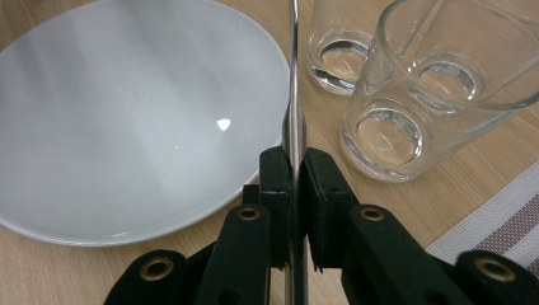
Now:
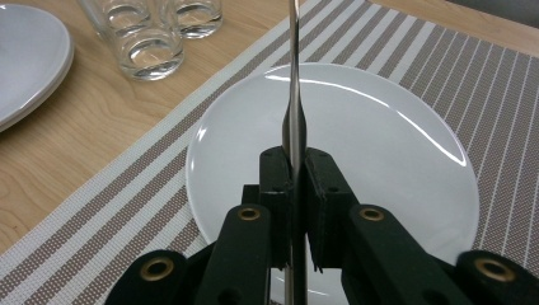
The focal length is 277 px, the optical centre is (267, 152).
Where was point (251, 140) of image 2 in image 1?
out of view
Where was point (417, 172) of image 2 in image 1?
out of view
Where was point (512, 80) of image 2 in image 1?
out of view
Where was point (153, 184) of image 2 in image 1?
out of view
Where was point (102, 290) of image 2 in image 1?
out of view
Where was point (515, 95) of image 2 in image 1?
out of view
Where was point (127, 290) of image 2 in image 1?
on the gripper
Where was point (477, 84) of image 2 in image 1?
out of view
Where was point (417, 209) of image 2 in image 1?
out of view
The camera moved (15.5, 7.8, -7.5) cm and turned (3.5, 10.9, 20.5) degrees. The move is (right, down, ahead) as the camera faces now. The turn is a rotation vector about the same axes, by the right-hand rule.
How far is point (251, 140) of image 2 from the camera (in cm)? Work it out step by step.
Match in image 1: out of view, so can't triangulate
Depth ≈ 22.0 cm
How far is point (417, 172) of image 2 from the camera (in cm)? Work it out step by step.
Match in image 1: out of view, so can't triangulate
Depth ≈ 20.4 cm
